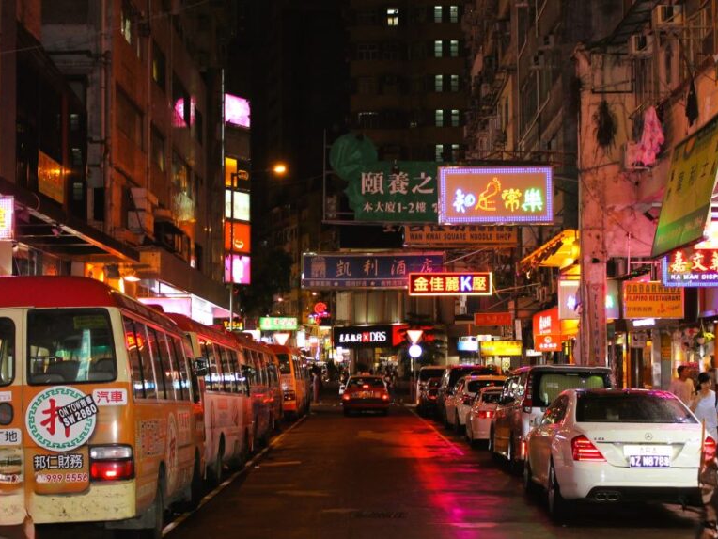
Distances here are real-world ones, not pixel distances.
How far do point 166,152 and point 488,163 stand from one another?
23.5 meters

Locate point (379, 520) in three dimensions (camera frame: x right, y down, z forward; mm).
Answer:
(245, 3046, 13811)

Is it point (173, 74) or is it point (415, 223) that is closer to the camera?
point (415, 223)

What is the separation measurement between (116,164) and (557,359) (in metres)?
21.9

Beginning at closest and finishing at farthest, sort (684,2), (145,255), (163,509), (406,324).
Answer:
1. (163,509)
2. (684,2)
3. (145,255)
4. (406,324)

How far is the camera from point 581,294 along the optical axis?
24.7 meters

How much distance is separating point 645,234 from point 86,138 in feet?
51.6

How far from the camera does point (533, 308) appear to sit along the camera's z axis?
5101 cm

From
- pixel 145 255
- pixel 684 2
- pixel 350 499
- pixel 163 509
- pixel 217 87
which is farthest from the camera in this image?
pixel 217 87

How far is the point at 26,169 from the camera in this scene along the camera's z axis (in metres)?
25.0

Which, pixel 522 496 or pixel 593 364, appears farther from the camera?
pixel 593 364

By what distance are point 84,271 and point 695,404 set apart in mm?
17570

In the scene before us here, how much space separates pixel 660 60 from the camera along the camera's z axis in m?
24.3

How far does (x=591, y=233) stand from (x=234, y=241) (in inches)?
1722

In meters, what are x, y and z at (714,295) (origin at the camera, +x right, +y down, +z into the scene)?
(8.68, 0.64, 27.71)

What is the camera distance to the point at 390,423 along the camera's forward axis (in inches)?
1469

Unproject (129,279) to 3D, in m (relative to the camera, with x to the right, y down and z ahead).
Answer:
(-6.95, 0.31, 34.48)

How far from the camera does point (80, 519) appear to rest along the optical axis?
10635 millimetres

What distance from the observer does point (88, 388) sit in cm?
1078

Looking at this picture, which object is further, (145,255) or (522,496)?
(145,255)

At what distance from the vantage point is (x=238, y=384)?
72.0 feet

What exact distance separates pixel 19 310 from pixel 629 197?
16.7 metres

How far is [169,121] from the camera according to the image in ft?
148
